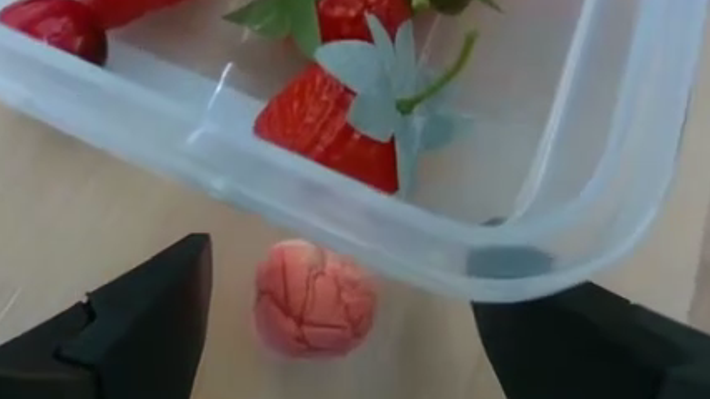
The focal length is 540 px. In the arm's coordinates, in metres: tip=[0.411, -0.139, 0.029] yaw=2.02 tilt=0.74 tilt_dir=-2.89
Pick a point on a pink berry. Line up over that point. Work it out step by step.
Pink berry: at (315, 298)
Going straight down, the gripper lands at: (342, 257)
Error right in the image ≈ -0.005 m
Error up in the image ≈ -0.009 m
Image right, in the arm's axes = (cos(yaw), sin(yaw)) = (cos(2.02), sin(2.02)) = (-0.434, 0.901)
Image up, in the arm's axes = (-sin(yaw), cos(yaw)) = (-0.901, -0.434)
Move = error right · image right + error up · image up = -0.005 · (-0.434, 0.901) + (-0.009) · (-0.901, -0.434) = (0.010, -0.001) m
Goal = tip + move = (0.411, -0.139) + (0.010, -0.001) = (0.421, -0.140) m
Distance to move = √(0.010² + (-0.001)²) = 0.010 m
Lined up already (within 0.02 m)? 0.010 < 0.02, so yes
